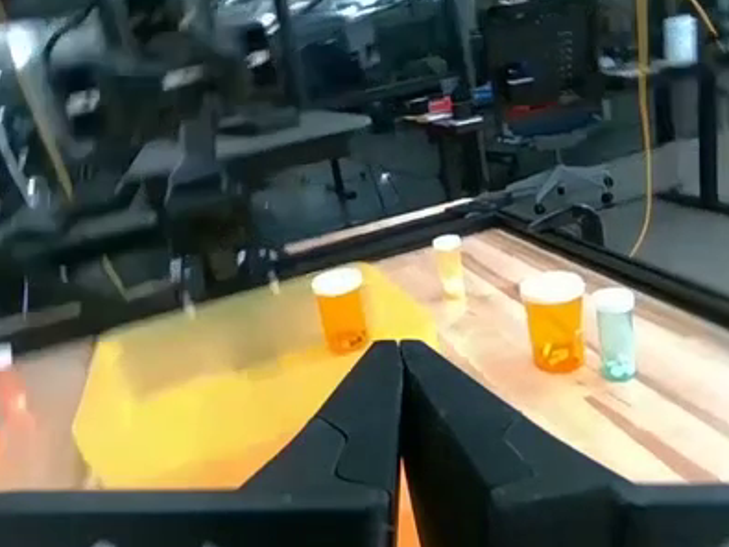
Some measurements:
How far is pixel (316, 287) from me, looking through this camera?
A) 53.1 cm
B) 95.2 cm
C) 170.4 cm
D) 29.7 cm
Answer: A
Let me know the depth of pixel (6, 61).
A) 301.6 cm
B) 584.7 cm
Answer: A
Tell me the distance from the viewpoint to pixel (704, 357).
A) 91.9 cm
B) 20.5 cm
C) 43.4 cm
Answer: C
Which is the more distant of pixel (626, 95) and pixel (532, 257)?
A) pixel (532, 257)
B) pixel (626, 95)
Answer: B
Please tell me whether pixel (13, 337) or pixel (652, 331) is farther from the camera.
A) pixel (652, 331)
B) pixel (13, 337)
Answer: B
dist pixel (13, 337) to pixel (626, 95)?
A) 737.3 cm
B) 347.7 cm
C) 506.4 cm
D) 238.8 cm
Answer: D
